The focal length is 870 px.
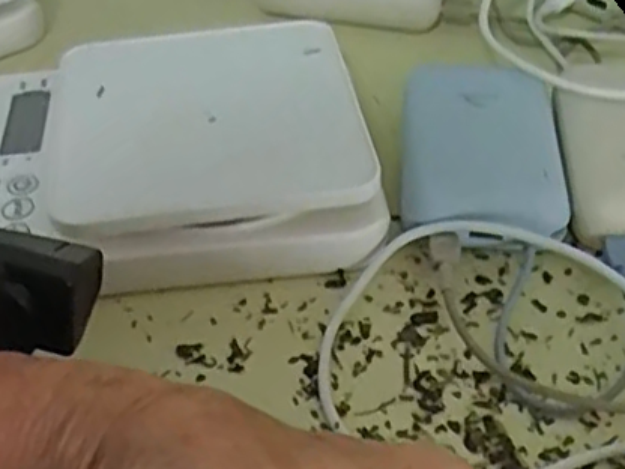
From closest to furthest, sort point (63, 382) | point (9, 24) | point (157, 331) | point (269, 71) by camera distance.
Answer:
point (63, 382) → point (157, 331) → point (269, 71) → point (9, 24)

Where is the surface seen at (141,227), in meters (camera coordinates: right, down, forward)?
(-0.062, -0.002, 0.317)

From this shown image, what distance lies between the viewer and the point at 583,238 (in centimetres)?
33.6

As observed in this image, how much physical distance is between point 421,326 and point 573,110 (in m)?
0.129

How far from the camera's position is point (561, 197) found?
0.339 metres

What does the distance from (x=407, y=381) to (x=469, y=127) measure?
12.1 centimetres

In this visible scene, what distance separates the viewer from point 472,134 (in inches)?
14.38

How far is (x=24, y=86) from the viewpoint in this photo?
408mm

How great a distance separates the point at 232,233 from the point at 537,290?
4.59 inches

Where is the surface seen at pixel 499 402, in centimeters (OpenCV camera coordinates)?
(6.3, 5.6, 29.6)

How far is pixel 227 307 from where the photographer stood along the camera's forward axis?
0.329 m

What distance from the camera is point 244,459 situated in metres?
0.189

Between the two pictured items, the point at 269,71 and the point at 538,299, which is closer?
the point at 538,299

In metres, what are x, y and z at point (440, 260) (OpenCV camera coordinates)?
(0.048, 0.010, 0.328)

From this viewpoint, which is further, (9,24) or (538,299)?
(9,24)

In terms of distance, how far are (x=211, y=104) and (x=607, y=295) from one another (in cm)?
17.4

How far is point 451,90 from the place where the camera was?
1.278ft

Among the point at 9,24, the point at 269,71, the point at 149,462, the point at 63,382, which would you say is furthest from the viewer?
the point at 9,24

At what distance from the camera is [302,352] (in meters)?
0.312

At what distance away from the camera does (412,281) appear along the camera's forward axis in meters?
0.338

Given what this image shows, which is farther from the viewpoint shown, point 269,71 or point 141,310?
point 269,71

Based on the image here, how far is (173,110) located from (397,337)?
0.439 feet

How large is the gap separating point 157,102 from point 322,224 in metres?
0.094
